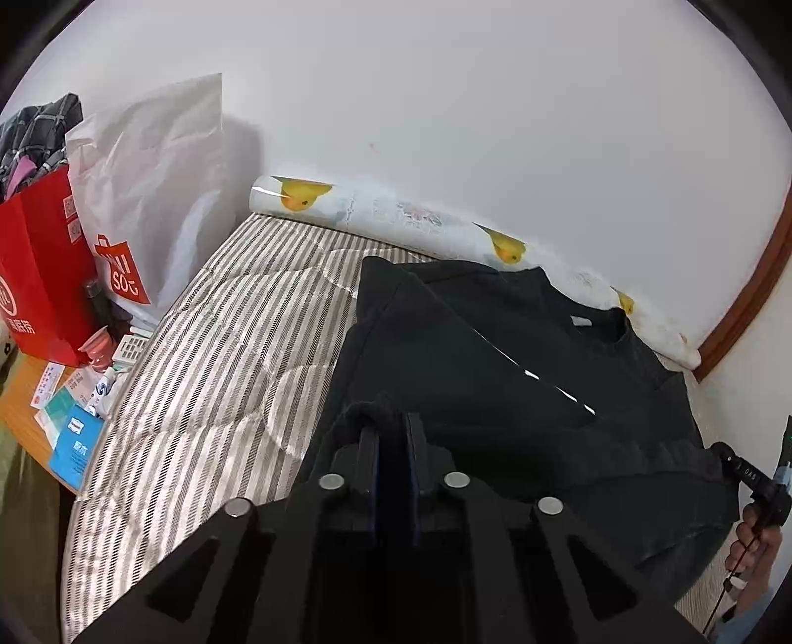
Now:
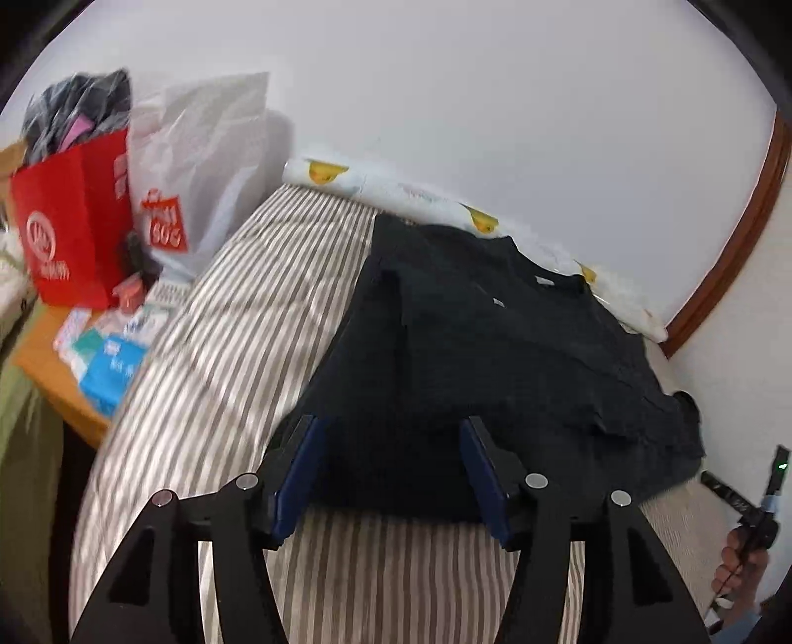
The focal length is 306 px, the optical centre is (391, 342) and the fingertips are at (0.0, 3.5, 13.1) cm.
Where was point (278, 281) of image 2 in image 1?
[229, 370]
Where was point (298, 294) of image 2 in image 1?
[253, 391]
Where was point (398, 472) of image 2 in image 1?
out of view
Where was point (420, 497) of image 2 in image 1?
out of view
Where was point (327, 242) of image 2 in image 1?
[299, 299]
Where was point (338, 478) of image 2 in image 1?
out of view
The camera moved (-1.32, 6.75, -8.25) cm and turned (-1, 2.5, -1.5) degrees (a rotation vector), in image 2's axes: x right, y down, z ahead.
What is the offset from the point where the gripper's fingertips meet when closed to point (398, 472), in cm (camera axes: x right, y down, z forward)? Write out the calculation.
Match in image 1: out of view, so can't triangulate
Depth by eye ≈ 16.5 cm
Right of the camera ≈ 0.4 cm
Down from the camera ≈ 7.4 cm
From the fingertips = (right, down, depth) - fingertips = (0.4, 7.4, 16.5) - (0.0, 3.5, 13.1) = (0.4, 3.9, 3.4) cm
Would the fingertips close on that exact spot? no
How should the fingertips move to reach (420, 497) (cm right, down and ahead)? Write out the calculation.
Match in image 1: out of view, so can't triangulate
Depth by eye ≈ 16.3 cm
Right of the camera ≈ 1.7 cm
Down from the camera ≈ 9.1 cm
From the fingertips = (right, down, depth) - fingertips = (1.7, 9.1, 16.3) - (0.0, 3.5, 13.1) = (1.7, 5.6, 3.2) cm
Would the fingertips close on that exact spot? no
